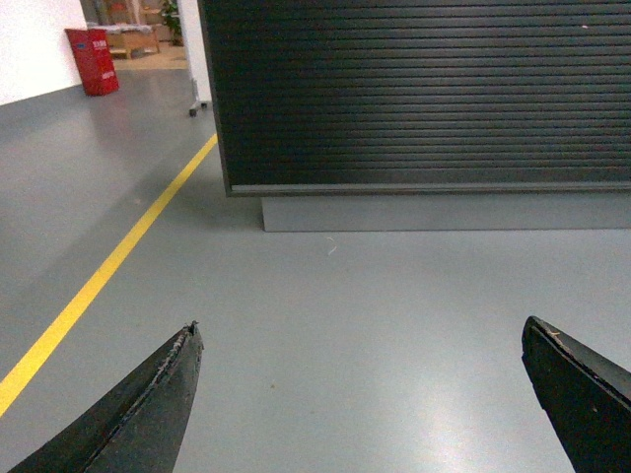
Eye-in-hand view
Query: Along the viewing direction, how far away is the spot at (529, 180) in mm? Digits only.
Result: 1147
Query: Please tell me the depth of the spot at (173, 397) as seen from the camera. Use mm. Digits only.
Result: 84
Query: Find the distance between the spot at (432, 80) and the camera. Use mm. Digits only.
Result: 1016
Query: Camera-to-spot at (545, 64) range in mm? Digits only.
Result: 1001
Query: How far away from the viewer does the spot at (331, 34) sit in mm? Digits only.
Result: 967
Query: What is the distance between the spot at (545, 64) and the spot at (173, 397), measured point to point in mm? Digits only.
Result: 1196
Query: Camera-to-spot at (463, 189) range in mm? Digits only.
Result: 1157
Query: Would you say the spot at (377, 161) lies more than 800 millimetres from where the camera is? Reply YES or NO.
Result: YES
